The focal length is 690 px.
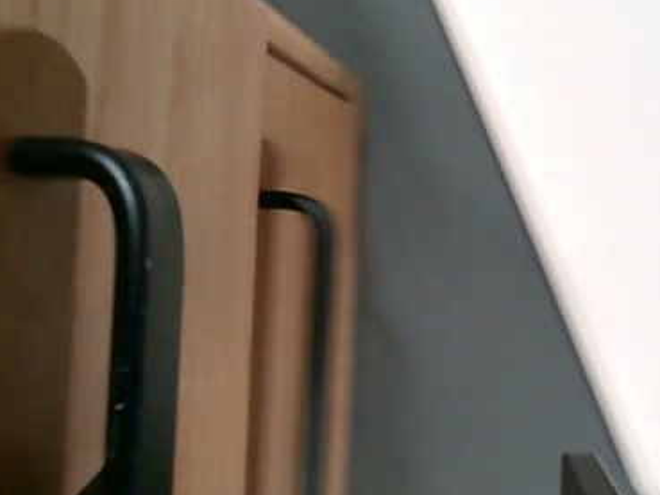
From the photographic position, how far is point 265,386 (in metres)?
0.283

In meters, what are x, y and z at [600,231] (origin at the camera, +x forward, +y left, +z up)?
(0.351, -0.142, 0.009)

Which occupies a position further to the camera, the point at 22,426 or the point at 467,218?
the point at 467,218

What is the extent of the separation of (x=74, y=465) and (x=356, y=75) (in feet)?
0.935

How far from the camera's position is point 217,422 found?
23.3 centimetres

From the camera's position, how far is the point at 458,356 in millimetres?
378

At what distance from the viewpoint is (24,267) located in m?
0.160

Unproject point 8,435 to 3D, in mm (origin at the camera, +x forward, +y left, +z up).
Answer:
(156, 69, -40)

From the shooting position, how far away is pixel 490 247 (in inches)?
14.67

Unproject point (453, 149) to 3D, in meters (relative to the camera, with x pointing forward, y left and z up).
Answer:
(0.381, -0.069, 0.055)

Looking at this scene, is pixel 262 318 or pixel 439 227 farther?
pixel 439 227

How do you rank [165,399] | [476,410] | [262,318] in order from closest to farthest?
1. [165,399]
2. [262,318]
3. [476,410]

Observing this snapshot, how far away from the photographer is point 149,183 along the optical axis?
0.147 metres

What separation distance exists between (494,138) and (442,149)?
30mm

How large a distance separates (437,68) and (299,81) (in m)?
0.101

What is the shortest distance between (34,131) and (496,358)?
10.84 inches

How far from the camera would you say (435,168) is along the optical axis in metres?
0.384

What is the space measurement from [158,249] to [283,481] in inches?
6.85

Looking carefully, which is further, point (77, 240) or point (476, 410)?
point (476, 410)

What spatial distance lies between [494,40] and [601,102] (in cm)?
6.8

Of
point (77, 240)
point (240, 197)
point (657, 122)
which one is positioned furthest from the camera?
point (657, 122)

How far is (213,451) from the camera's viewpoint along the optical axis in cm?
23.1

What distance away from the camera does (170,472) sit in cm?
14.5
